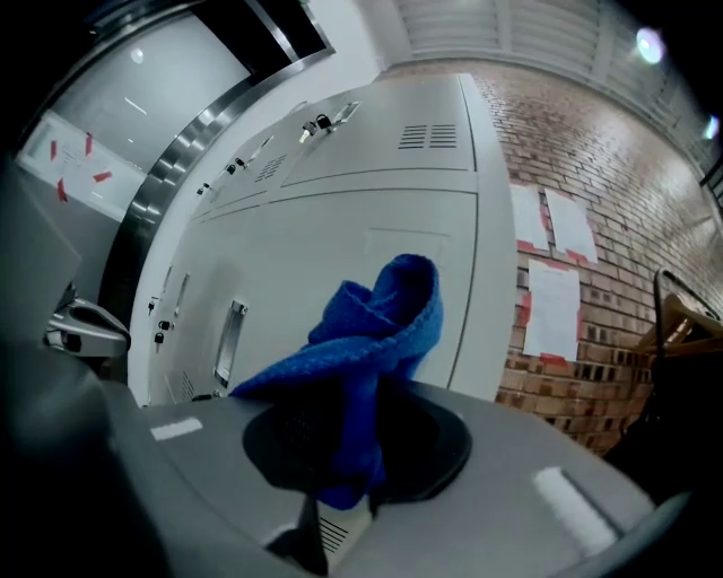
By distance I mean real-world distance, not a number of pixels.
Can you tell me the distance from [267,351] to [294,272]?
0.081 meters

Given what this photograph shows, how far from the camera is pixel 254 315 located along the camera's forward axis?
164mm

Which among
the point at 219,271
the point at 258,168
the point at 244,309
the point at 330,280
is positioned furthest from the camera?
the point at 258,168

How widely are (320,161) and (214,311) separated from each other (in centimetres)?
26.7

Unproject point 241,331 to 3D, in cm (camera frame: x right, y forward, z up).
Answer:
(-13.7, 16.6, -4.9)

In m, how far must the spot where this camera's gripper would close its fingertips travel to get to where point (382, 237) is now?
0.102

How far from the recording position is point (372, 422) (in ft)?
0.268

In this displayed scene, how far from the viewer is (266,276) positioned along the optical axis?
17.5 cm

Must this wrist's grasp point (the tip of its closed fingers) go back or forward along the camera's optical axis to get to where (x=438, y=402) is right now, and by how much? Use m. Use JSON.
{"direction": "back", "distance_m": 0.051}

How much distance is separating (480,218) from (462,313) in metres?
0.076

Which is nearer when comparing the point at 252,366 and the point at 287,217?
the point at 252,366

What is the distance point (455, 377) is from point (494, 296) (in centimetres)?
5.7

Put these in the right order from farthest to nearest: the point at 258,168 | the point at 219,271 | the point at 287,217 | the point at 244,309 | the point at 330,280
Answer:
the point at 258,168, the point at 219,271, the point at 287,217, the point at 244,309, the point at 330,280

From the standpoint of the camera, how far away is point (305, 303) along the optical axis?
14.4 cm

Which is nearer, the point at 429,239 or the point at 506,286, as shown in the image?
the point at 506,286

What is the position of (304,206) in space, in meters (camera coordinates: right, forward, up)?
(-0.070, 0.188, 0.099)

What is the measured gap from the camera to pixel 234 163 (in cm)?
46.4

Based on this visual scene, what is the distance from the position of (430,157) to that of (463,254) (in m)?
0.118

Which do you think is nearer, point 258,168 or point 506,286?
point 506,286

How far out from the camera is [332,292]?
0.137m

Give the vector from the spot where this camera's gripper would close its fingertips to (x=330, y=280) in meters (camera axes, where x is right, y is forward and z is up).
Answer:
(-0.020, 0.035, 0.060)

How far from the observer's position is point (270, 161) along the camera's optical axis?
29.4cm

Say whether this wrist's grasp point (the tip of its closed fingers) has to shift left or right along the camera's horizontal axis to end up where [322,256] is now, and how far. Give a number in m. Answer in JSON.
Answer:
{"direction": "left", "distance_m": 0.030}

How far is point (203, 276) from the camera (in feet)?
0.819

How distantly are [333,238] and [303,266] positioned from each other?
40 mm

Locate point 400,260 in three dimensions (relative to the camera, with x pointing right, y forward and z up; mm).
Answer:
(22, 97, 16)

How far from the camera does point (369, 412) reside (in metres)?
0.081
